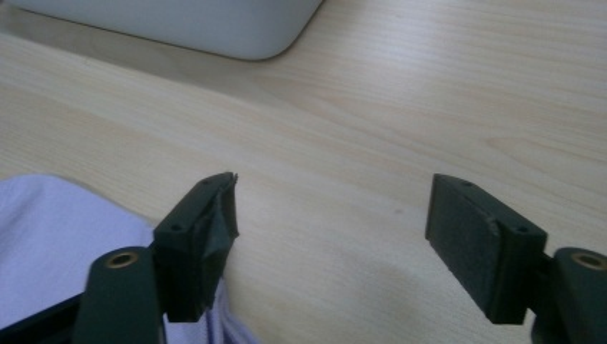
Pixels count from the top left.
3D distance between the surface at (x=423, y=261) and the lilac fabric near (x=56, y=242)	18 centimeters
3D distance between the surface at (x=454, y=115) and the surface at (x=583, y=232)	8 centimeters
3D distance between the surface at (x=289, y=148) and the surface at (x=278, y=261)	6 centimeters
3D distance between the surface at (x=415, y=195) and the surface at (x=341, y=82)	9 centimeters
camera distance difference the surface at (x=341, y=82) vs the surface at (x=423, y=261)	6 centimeters
